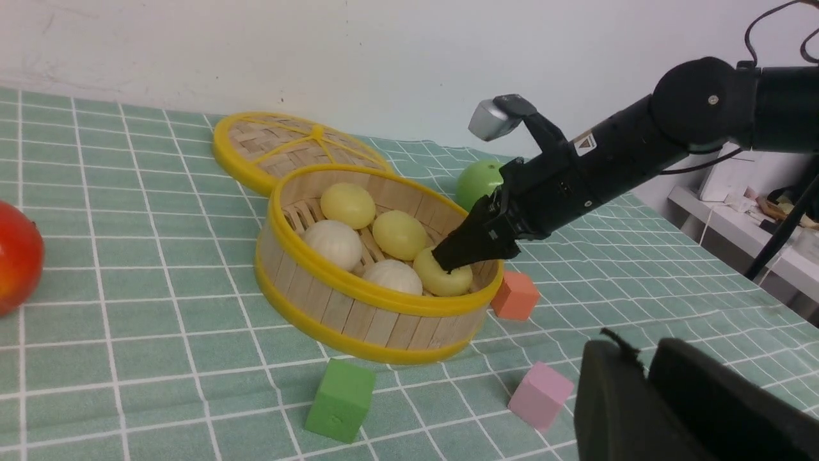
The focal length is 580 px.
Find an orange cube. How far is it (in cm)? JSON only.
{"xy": [513, 303], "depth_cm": 56.4}
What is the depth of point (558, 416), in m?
0.476
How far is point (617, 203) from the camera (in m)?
1.046
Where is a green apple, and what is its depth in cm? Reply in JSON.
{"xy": [478, 180], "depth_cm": 72.2}
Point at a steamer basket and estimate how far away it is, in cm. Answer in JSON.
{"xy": [385, 325], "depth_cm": 44.5}
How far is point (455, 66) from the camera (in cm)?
87.5
